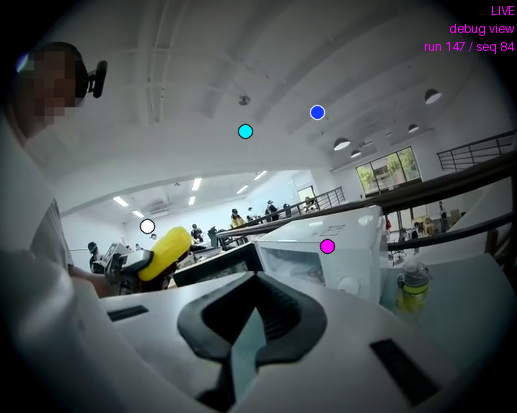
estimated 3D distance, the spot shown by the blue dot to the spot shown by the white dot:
8.21m
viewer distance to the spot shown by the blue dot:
3.06m
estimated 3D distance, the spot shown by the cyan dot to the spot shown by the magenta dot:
3.45m
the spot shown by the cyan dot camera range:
2.90m
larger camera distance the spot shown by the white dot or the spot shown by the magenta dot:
the spot shown by the white dot
